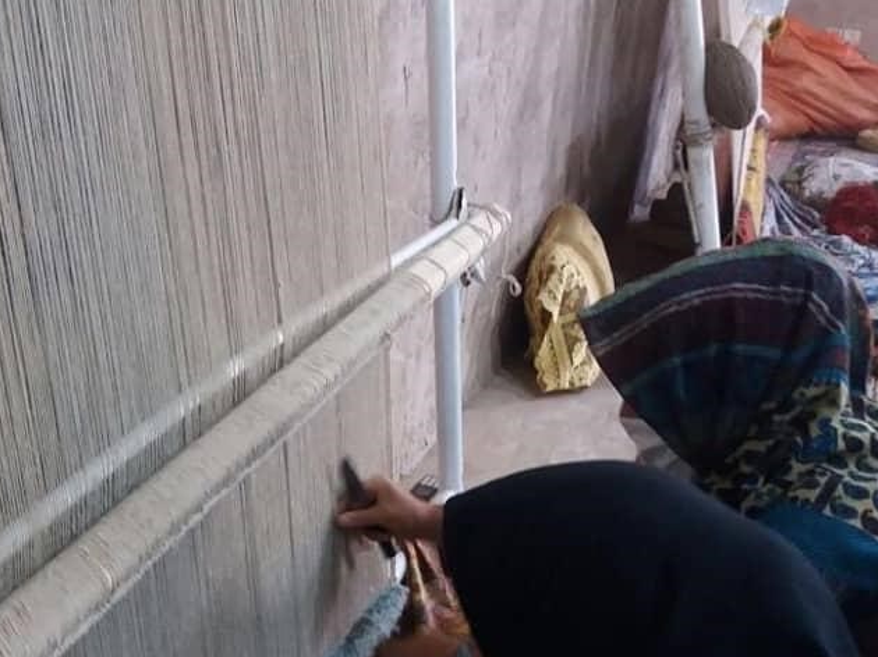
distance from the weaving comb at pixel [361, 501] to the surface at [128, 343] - 0.76 metres.
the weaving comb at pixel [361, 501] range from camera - 3.27 metres.
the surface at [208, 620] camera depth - 2.90 metres.
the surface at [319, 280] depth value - 3.00 metres.
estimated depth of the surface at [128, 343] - 2.62 metres.
